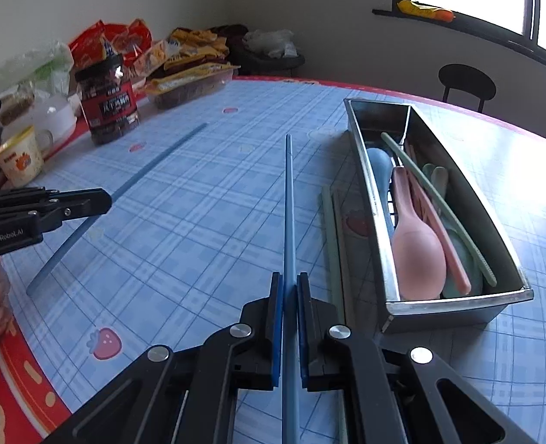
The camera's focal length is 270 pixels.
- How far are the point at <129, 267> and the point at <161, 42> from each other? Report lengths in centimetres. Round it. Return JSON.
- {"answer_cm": 92}
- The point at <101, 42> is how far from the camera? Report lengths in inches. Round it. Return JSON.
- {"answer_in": 21}
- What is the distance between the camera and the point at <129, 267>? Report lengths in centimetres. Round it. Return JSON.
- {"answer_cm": 19}
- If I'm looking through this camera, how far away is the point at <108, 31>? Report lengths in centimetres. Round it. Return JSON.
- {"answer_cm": 56}
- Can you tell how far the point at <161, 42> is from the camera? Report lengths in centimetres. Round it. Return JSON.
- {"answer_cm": 74}
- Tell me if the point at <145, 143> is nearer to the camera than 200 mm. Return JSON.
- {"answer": false}
